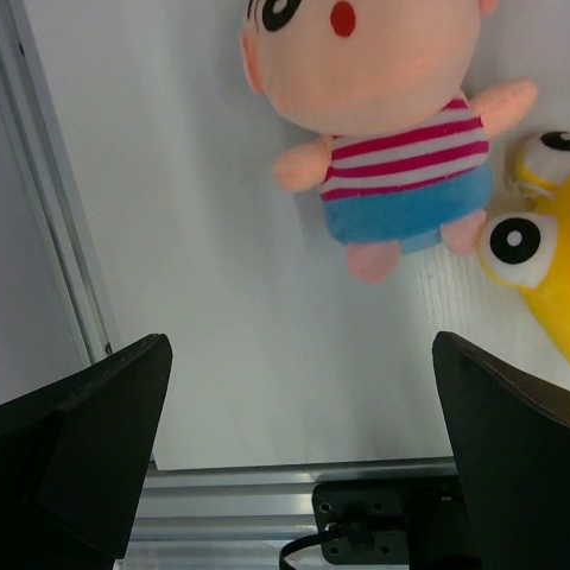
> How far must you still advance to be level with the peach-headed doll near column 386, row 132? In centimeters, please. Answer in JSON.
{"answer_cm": 11.4}
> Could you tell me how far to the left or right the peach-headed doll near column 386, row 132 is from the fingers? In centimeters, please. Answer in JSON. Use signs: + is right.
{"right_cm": 4.0}
